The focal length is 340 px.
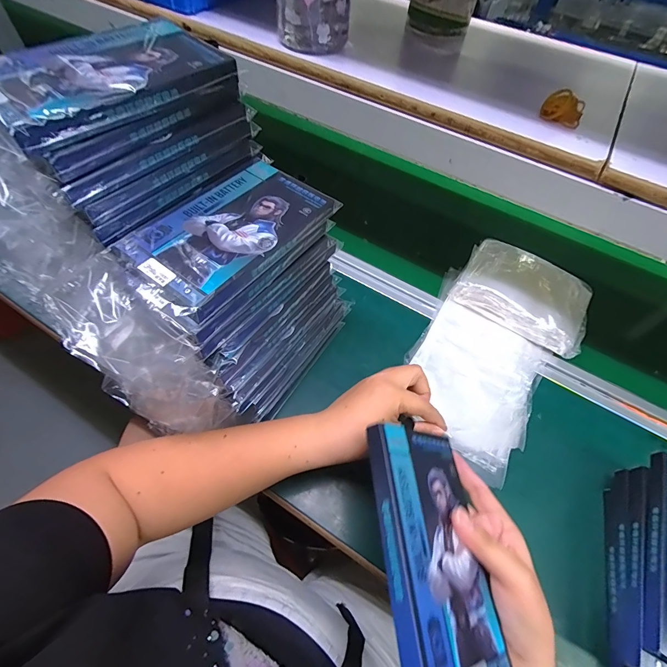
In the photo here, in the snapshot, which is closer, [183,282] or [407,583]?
[407,583]

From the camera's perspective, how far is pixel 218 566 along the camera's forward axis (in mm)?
367

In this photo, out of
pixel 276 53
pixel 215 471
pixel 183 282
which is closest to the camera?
pixel 183 282

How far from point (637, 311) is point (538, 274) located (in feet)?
1.276

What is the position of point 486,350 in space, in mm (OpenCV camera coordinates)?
(203, 22, 457)

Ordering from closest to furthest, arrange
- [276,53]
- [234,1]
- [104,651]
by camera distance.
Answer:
[104,651] < [276,53] < [234,1]

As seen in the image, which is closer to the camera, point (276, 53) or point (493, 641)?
point (493, 641)

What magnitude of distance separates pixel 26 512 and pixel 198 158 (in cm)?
28.9

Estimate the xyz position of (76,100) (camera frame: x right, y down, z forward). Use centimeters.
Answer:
(-16.6, -15.0, 22.1)

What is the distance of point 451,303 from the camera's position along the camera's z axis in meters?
0.488

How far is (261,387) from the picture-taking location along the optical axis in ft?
1.138

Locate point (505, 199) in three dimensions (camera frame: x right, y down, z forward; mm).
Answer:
(339, -265, 679)

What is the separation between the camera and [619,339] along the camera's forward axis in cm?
76.0

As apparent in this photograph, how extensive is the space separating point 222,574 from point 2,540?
0.210m

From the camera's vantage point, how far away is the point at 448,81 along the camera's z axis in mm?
489

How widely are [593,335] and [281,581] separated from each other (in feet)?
2.717

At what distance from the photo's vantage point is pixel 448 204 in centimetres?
71.4

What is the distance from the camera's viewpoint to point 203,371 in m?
0.281

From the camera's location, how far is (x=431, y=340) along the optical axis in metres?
0.448

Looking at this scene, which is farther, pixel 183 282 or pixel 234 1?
pixel 234 1

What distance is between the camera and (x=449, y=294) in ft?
1.605

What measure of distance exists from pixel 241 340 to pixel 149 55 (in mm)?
220

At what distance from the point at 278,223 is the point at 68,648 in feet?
0.928
